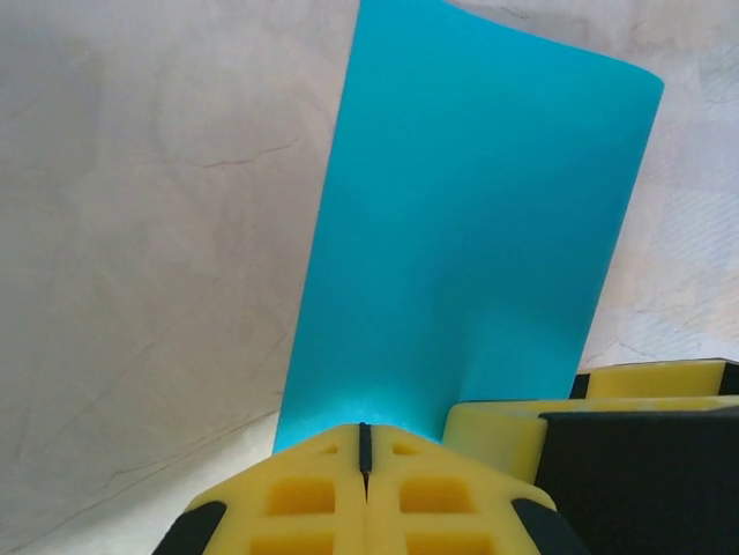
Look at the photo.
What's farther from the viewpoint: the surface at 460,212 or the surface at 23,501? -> The surface at 460,212, by depth.
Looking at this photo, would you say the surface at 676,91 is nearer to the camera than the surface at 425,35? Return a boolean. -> false
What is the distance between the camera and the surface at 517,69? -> That's 4.4 inches.
